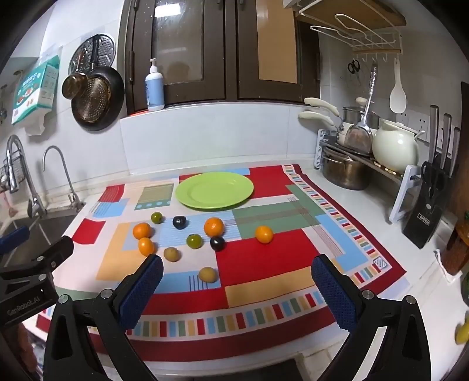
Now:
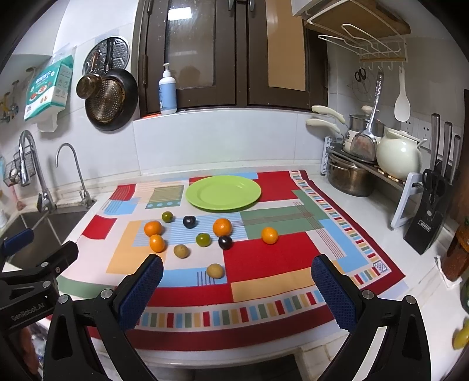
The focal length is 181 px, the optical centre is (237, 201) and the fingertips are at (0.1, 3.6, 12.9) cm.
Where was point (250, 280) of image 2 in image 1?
[245, 283]
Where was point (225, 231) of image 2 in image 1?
[217, 231]
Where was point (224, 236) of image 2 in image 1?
[216, 236]
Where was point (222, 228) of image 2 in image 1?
[213, 228]
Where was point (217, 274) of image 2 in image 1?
[209, 278]
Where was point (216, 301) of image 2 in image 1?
[210, 307]
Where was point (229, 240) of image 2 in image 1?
[221, 241]
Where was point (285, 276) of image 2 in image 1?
[282, 277]
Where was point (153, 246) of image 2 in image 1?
[142, 249]
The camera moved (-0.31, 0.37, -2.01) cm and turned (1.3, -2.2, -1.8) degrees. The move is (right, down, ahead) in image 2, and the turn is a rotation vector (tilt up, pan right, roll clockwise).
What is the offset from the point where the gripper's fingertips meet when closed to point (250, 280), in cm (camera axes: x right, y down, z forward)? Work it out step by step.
In image 1: (245, 283)
Lens distortion: small
Corrected for the turn = (245, 283) rotated by (-1.3, 2.2, 1.8) degrees = (249, 289)
Parallax in y = 289 - 280 = 9 px, too small to triangulate
Depth by eye ≈ 27.3 cm
Right of the camera ≈ 2.2 cm
Down from the camera ≈ 12.9 cm
From the fingertips = (right, down, depth) - fingertips = (2.2, 12.9, 27.3) - (0.1, 3.6, 12.9) = (2.1, 9.3, 14.4) cm
Would closing now pinch that exact spot? no
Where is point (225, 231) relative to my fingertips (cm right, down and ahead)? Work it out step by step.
In image 1: (217, 231)
Lens distortion: small
Corrected for the turn = (217, 231) rotated by (-1.3, 2.2, 1.8) degrees = (223, 235)
Parallax in y = 235 - 231 = 4 px, too small to triangulate
Depth by eye ≈ 35.4 cm
Right of the camera = (x - centre x) * depth / focal length = (225 - 237) * 35.4 / 181 = -2.3 cm
Down from the camera = (y - centre y) * depth / focal length = (231 - 201) * 35.4 / 181 = 5.9 cm
From the fingertips = (right, down, depth) - fingertips = (-2.3, 5.9, 35.4) - (0.1, 3.6, 12.9) = (-2.4, 2.3, 22.5) cm
Would closing now pinch that exact spot? no
